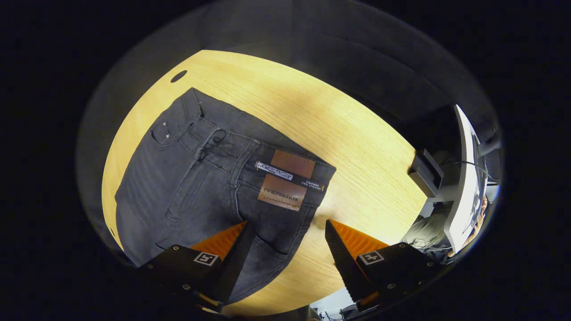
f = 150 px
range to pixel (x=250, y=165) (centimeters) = 15
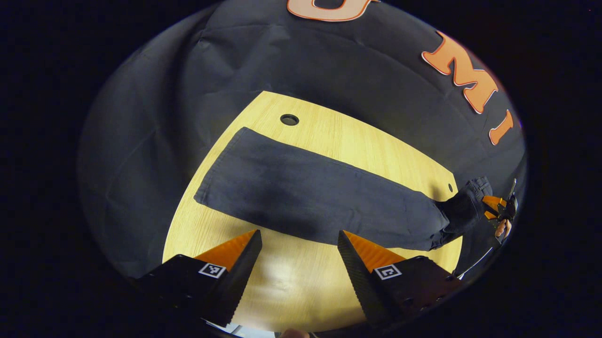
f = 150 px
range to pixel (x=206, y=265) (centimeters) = 6
